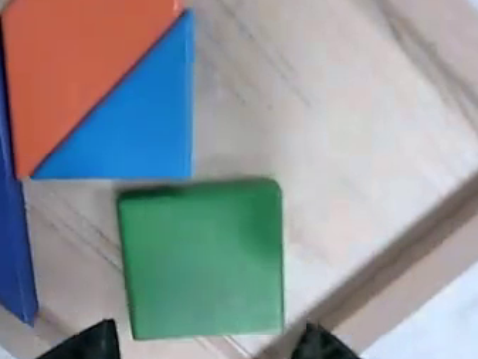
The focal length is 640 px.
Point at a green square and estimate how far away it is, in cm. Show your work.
Location: (202, 244)
Opposite edges: (123, 263), (280, 255)
Apparent span = √((280 − 123)² + (263 − 255)²) = 157 px
Actual span ≈ 3.5 cm
Depth = focal length × actual span ÷ apparent span = 640 × 3.5 ÷ 157 = 14.3 cm
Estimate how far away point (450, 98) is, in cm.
13.4
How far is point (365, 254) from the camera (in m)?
0.148
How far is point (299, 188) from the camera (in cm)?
14.3
